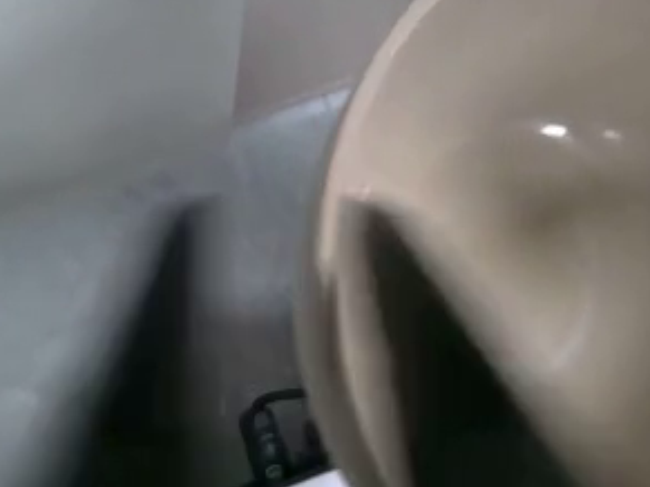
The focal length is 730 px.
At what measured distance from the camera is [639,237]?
15.9 cm

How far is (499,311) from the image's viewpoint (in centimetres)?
16.0

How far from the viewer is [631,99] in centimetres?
14.9

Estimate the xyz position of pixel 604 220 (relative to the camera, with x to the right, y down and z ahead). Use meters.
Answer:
(0.057, -0.005, 0.160)

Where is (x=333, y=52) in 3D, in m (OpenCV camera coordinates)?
(0.005, -0.152, 0.593)

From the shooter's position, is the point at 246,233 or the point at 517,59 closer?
the point at 517,59

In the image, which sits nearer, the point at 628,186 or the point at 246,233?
the point at 628,186

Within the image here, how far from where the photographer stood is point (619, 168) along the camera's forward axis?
0.157 metres

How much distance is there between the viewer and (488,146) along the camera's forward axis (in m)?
0.151

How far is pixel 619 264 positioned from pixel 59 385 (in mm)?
580

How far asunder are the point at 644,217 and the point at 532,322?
0.031 m

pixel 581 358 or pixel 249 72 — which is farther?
pixel 249 72

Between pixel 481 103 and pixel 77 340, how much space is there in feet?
1.886

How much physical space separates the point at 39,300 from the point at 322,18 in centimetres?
35.0

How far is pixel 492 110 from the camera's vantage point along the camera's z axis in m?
0.147

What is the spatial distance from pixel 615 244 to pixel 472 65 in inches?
2.06

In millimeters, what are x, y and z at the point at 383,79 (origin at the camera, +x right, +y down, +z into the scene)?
(8, -25, 113)

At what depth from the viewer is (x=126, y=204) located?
0.668 metres

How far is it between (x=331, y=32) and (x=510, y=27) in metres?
0.481

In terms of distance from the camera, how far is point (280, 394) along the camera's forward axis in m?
0.684

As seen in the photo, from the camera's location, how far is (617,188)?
0.158m
